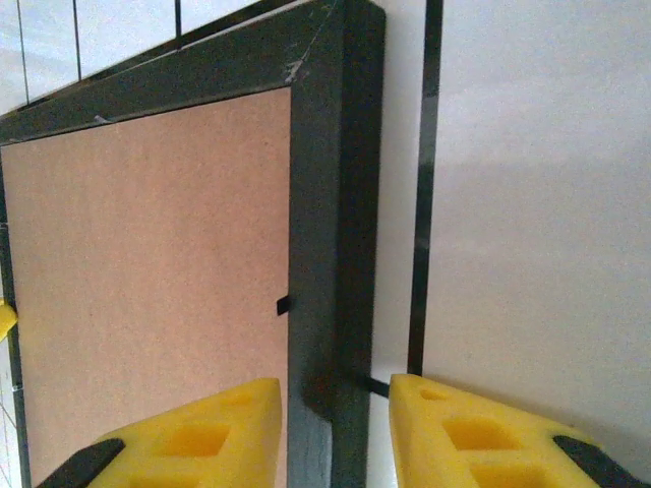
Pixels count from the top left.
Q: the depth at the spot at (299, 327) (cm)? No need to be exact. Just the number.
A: 10
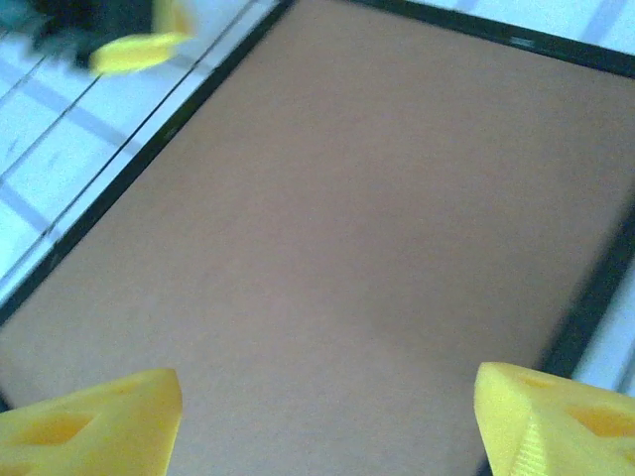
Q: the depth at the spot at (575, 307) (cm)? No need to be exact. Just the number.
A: 21
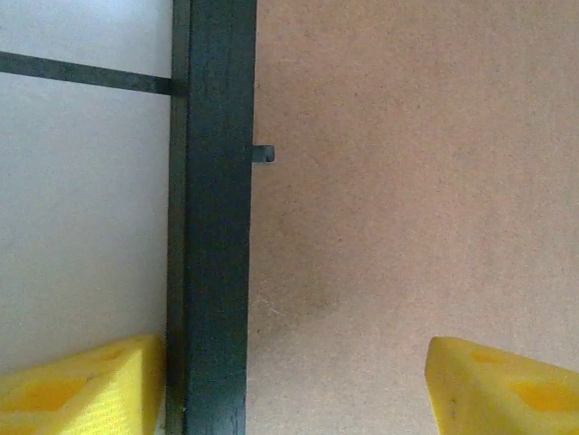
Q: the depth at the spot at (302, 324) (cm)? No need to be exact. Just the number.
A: 11
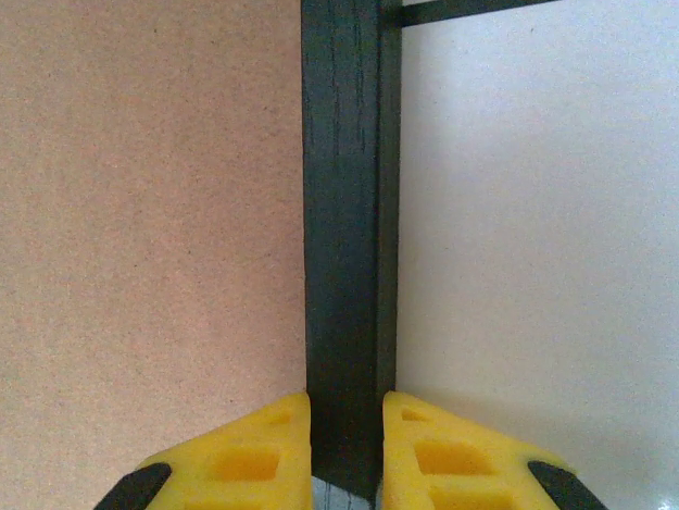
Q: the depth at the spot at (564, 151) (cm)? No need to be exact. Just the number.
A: 8
